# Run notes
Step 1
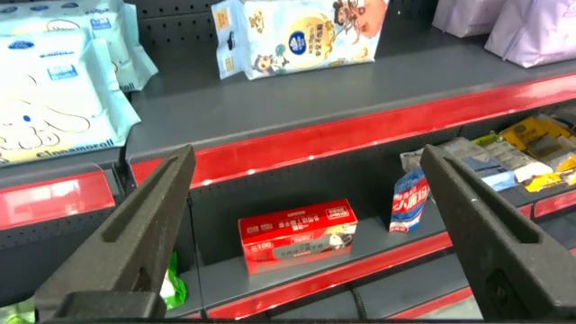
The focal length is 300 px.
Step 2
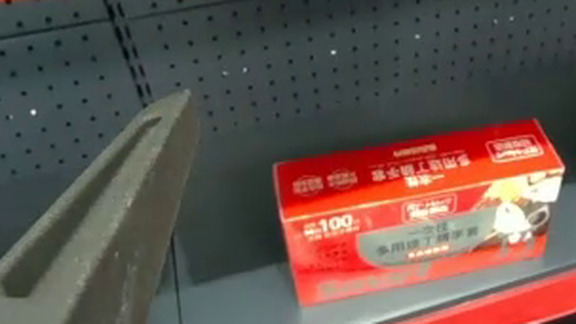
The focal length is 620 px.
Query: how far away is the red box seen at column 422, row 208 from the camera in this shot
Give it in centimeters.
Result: 50.6
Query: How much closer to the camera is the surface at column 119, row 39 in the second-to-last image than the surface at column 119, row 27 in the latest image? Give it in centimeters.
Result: 29.5
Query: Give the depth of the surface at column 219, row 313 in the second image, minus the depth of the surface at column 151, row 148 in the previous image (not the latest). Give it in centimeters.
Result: 26.8
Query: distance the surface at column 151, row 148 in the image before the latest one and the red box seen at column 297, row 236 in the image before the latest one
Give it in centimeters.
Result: 35.5
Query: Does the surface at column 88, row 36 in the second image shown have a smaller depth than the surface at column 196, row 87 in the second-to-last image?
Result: no
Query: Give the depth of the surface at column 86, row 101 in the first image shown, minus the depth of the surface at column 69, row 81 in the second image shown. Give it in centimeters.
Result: -41.7
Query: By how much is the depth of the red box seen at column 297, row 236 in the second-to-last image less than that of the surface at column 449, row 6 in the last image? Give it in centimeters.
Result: 11.0
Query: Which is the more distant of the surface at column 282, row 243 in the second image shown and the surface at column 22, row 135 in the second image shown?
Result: surface at column 22, row 135 in the second image shown
